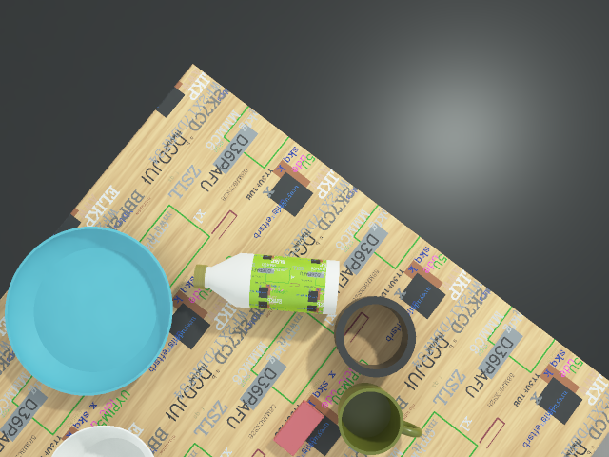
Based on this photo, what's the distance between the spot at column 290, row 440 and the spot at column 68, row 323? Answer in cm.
31.1 centimeters
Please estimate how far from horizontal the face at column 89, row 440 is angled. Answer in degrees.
60°
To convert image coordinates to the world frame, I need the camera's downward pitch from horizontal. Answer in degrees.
84°
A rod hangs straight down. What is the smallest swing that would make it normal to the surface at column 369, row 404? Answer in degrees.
0°
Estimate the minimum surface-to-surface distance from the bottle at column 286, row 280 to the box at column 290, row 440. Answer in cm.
10.8 centimeters
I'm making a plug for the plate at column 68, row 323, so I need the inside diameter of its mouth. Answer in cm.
19.8 centimeters
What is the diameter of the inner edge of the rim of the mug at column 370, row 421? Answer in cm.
6.7 centimeters
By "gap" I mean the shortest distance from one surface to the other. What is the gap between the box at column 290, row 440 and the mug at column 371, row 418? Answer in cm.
1.7 centimeters
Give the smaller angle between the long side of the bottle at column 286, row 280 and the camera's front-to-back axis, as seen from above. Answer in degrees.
86°
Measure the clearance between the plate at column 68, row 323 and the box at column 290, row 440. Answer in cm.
17.2 centimeters
